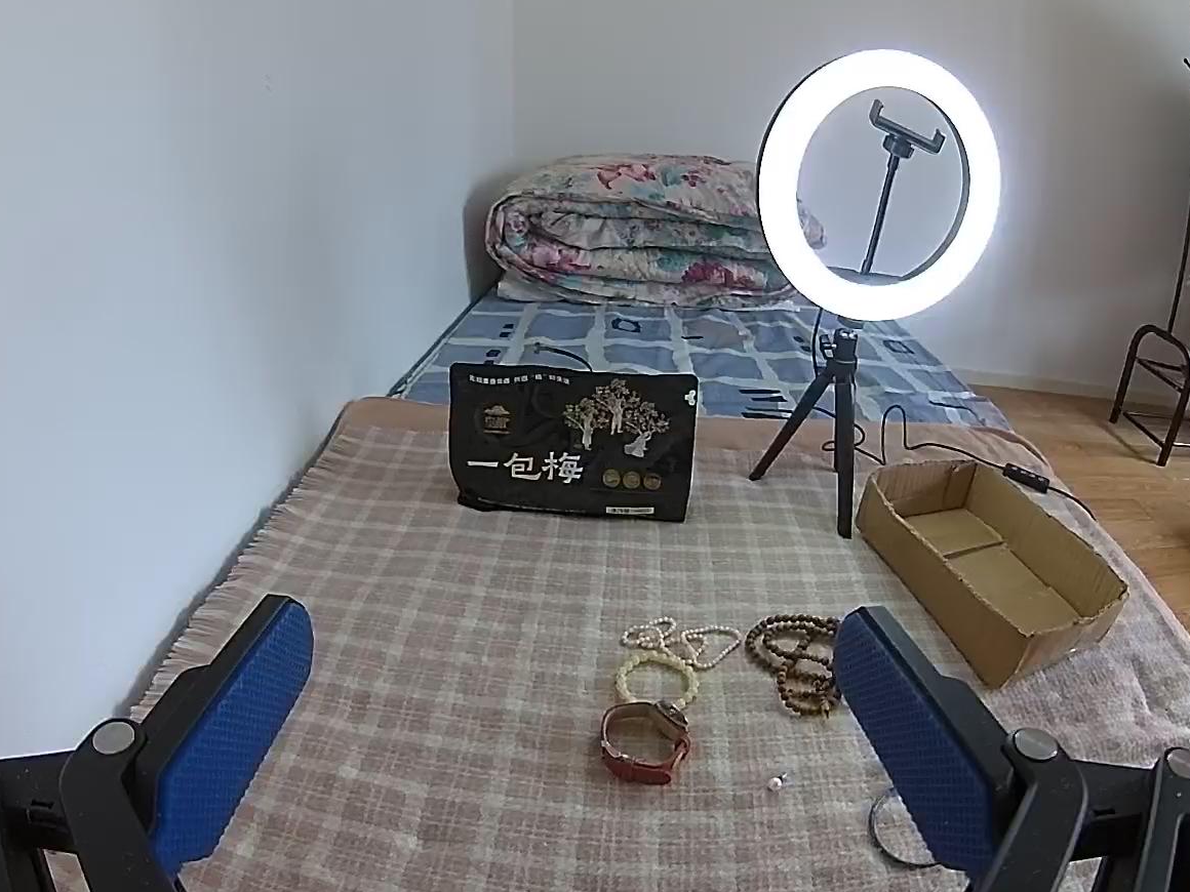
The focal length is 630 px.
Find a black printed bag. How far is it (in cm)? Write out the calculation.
Position in the image: (573, 446)
Opposite edges: (449, 436), (694, 449)
Size in pixels = √((694 − 449)² + (449 − 436)²) = 245 px
Physical size ≈ 23.5 cm
Distance from the camera = focal length × physical size ÷ size in pixels = 630 × 23.5 ÷ 245 = 60.4 cm
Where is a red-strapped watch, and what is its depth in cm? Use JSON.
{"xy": [645, 743], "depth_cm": 38.0}
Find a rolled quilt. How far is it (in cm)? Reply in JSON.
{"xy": [628, 231], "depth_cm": 132.5}
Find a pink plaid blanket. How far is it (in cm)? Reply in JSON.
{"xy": [412, 805], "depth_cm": 33.3}
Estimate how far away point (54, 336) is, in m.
0.315
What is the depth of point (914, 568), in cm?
48.7
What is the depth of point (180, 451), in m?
0.467
